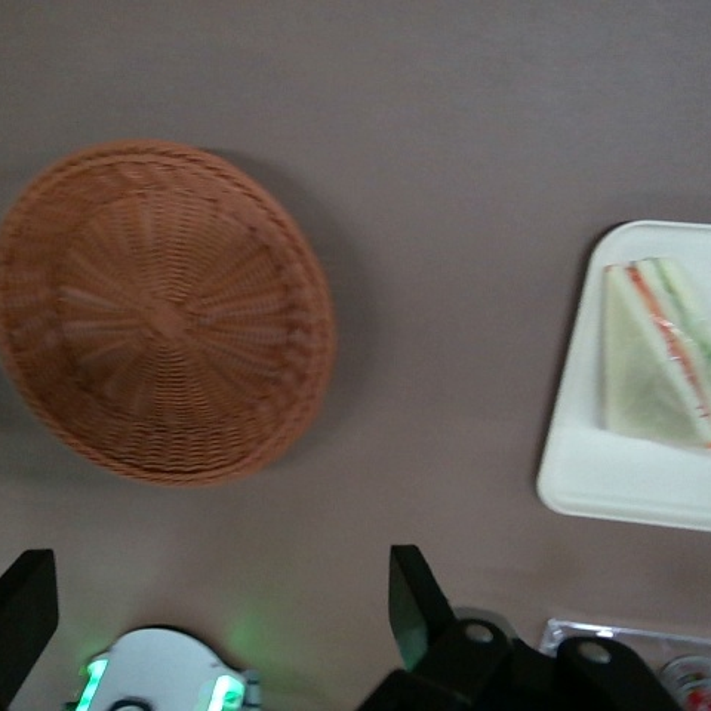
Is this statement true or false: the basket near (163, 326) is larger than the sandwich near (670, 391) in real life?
True.

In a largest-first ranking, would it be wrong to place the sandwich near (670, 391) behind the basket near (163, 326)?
No.

